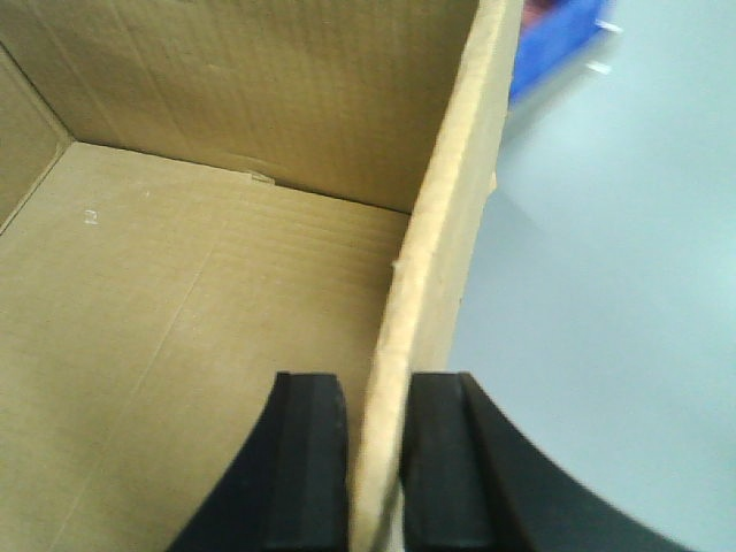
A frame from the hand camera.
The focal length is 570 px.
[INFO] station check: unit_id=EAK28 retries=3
1. I'd like the distance from the camera to the carton at (173,323). Use mm. Digits only.
313
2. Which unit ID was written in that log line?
EAK28
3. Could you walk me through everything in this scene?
The inside of a plain brown cardboard box fills the left side, with one of its walls running up through the middle of the view. Two dark gripper fingers reach in from the bottom, one on each side of that wall. To the right is a blurry pale grey-blue surface, with something bright blue with a bit of red near the top.
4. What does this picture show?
A close-up view of two dark gripper fingers on either side of the wall of an empty-looking cardboard box.
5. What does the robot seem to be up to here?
It seems to be gripping the wall of a cardboard box.
